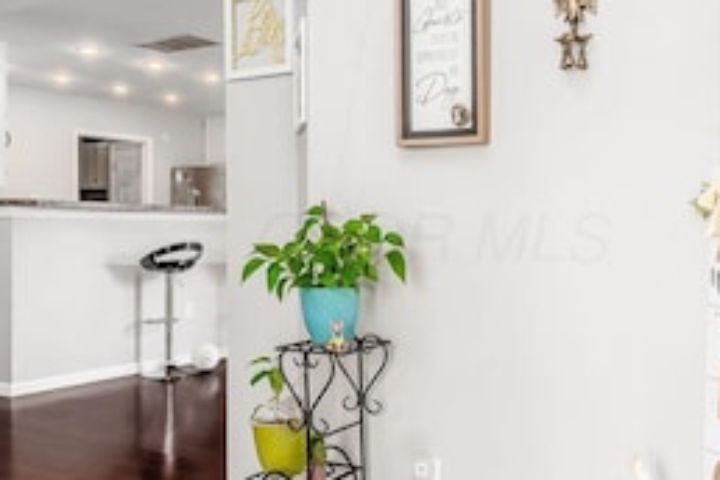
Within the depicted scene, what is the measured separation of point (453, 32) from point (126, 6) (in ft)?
11.7

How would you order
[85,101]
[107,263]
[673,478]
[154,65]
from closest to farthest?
[673,478]
[107,263]
[154,65]
[85,101]

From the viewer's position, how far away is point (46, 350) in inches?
217

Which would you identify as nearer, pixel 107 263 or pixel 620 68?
pixel 620 68

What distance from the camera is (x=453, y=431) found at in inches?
82.8

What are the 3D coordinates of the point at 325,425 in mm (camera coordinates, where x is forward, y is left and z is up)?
(2344, 93, -553)

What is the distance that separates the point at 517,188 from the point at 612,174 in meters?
0.25

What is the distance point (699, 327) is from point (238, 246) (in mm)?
1785

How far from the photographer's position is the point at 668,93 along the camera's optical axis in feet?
5.77

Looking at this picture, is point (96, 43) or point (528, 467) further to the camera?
point (96, 43)

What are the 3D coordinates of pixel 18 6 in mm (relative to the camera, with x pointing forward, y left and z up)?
(5297, 2194, 1520)

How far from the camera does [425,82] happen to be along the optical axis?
2.12 metres

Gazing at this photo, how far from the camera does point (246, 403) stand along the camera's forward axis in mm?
2983

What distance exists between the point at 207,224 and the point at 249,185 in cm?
360

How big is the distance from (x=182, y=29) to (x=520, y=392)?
4385mm

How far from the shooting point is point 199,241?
254 inches

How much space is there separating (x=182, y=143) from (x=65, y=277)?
4.47 meters

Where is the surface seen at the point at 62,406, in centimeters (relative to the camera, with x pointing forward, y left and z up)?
(503, 181, -103)

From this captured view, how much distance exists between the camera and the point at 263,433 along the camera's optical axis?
86.2 inches

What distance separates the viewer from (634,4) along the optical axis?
179 centimetres

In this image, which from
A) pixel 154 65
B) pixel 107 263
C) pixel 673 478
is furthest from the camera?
pixel 154 65

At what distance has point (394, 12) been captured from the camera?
2164mm
